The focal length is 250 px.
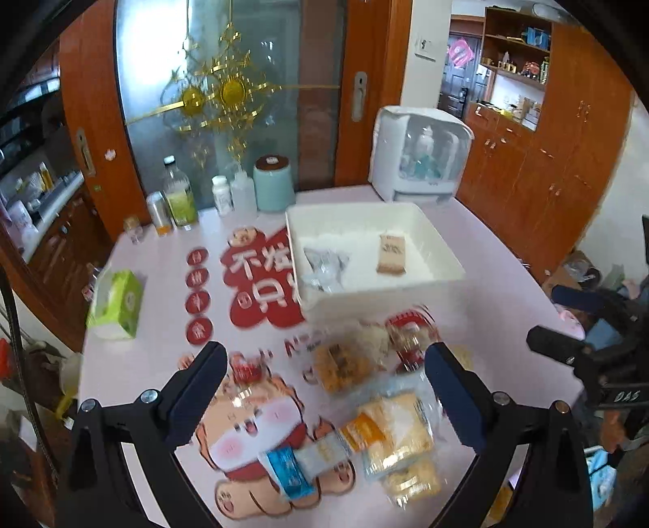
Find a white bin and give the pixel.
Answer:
[442,280]

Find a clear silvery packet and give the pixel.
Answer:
(324, 264)

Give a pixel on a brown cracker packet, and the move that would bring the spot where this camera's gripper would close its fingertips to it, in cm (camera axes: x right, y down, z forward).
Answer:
[391, 255], offset (15.3, -7.8, 40.5)

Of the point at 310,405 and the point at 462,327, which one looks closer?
the point at 310,405

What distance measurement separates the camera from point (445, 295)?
483mm

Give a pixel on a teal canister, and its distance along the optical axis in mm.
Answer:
(273, 183), 581 mm

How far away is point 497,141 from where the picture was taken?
4.722 feet

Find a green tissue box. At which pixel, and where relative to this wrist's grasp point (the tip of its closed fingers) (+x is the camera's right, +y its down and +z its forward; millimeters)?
[117, 301], offset (-383, 14, 218)

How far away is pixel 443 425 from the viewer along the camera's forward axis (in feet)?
1.007

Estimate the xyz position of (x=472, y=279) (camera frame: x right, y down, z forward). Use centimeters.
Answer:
(36.0, 1.1, 52.1)

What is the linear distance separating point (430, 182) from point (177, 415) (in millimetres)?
715

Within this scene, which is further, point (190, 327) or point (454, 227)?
point (454, 227)

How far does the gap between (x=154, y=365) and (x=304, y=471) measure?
0.303 meters

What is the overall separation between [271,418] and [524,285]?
685 millimetres

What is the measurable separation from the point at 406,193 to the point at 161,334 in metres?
0.680

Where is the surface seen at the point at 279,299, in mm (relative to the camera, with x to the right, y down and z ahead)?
(-80, 46, 461)

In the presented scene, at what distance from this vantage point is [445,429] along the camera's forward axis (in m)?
0.302

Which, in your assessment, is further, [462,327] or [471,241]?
[471,241]

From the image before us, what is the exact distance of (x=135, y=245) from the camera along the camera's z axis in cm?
54.8

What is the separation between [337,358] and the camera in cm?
34.1

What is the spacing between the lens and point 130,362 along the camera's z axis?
0.339m

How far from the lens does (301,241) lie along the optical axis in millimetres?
568
